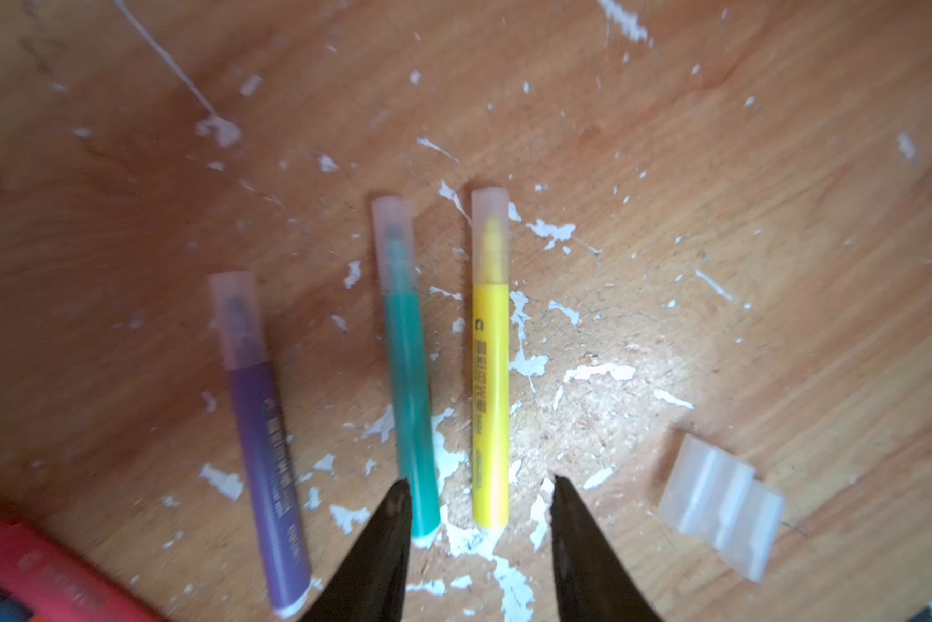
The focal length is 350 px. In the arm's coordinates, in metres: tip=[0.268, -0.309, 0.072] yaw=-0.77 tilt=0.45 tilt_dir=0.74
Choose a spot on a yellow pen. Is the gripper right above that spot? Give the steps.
Yellow pen: pixel (490, 398)
Where the gripper would land: (467, 426)
Offset right in the image ~ 0.009 m
Offset up in the image ~ 0.013 m
Image right, in the arm's axes = (cos(yaw), sin(yaw)) = (cos(-0.77), sin(-0.77)) = (0.718, -0.696)
Image up, in the arm's axes = (-sin(yaw), cos(yaw)) = (0.696, 0.718)
Move = offset right * image right + offset up * image up = 0.009 * (0.718, -0.696) + 0.013 * (0.696, 0.718) = (0.016, 0.003) m
Goal = tip + move = (0.268, -0.309) + (0.016, 0.003) = (0.284, -0.306) m
Distance to move = sqrt(0.016**2 + 0.003**2) = 0.016 m
Lined up (within 0.02 m)? 0.016 < 0.02, so yes
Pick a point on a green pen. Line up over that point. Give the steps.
Green pen: pixel (410, 377)
Where the gripper would land: (467, 426)
Offset right in the image ~ -0.024 m
Offset up in the image ~ 0.020 m
Image right, in the arm's axes = (cos(yaw), sin(yaw)) = (cos(-0.77), sin(-0.77)) = (0.718, -0.696)
Image up, in the arm's axes = (-sin(yaw), cos(yaw)) = (0.696, 0.718)
Move = offset right * image right + offset up * image up = -0.024 * (0.718, -0.696) + 0.020 * (0.696, 0.718) = (-0.003, 0.031) m
Goal = tip + move = (0.268, -0.309) + (-0.003, 0.031) = (0.265, -0.278) m
Distance to move = sqrt((-0.003)**2 + 0.031**2) = 0.031 m
Already lined up (within 0.02 m)? 0.031 >= 0.02, so no
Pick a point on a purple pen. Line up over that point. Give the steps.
Purple pen: pixel (262, 457)
Where the gripper would land: (467, 426)
Offset right in the image ~ -0.084 m
Offset up in the image ~ -0.010 m
Image right, in the arm's axes = (cos(yaw), sin(yaw)) = (cos(-0.77), sin(-0.77)) = (0.718, -0.696)
Image up, in the arm's axes = (-sin(yaw), cos(yaw)) = (0.696, 0.718)
Move = offset right * image right + offset up * image up = -0.084 * (0.718, -0.696) + (-0.010) * (0.696, 0.718) = (-0.067, 0.051) m
Goal = tip + move = (0.268, -0.309) + (-0.067, 0.051) = (0.201, -0.258) m
Distance to move = sqrt((-0.067)**2 + 0.051**2) = 0.084 m
Already lined up (within 0.02 m)? 0.084 >= 0.02, so no
